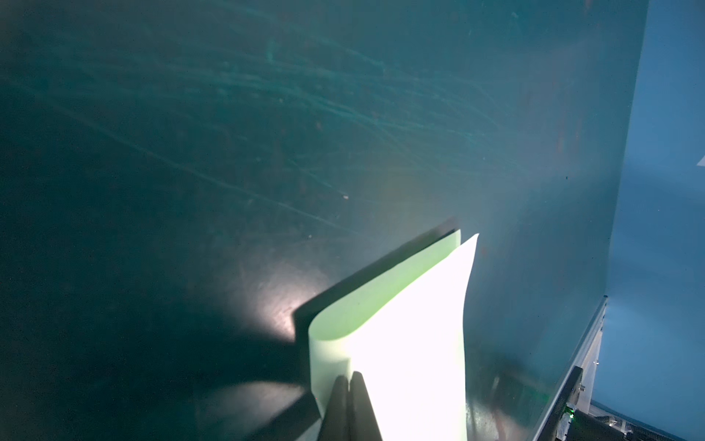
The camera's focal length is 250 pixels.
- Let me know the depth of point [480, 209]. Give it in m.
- 0.141 metres.
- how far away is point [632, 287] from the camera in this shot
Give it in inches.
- Point [632, 287] sits about 18.1 inches away.
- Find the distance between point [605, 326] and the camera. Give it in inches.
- Depth: 20.6 inches.
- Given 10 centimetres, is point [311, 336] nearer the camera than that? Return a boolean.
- True
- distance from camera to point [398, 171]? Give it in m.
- 0.098 metres, roughly.
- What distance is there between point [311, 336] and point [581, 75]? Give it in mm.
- Approximately 297 millimetres.
